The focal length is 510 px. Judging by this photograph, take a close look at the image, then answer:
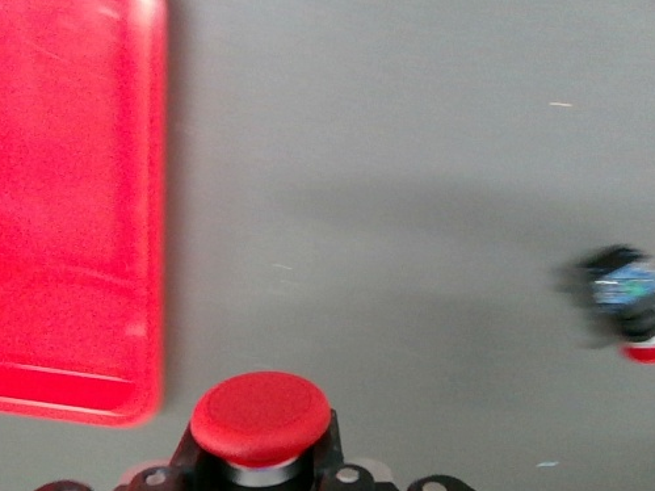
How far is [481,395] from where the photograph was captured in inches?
15.94

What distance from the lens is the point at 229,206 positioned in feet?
1.15

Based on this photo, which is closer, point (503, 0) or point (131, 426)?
point (503, 0)

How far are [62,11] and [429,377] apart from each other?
357mm

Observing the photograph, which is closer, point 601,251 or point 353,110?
point 353,110

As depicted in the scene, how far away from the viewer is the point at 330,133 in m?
0.33

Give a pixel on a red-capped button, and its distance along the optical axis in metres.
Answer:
(261, 418), 0.131 metres

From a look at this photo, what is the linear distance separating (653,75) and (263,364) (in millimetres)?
324

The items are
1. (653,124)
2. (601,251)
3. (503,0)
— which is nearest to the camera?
(503,0)

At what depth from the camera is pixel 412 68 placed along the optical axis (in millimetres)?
321

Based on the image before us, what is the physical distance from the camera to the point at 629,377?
39.9cm

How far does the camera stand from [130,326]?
380 mm

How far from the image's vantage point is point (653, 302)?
0.34 meters

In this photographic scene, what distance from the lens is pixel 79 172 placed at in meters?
0.34

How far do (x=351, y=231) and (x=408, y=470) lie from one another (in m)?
0.22

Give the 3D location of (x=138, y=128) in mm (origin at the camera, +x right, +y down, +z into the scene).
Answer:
(-122, -76, 325)

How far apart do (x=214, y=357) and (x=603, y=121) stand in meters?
0.32

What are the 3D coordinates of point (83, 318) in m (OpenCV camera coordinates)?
(-0.188, 0.056, 0.378)
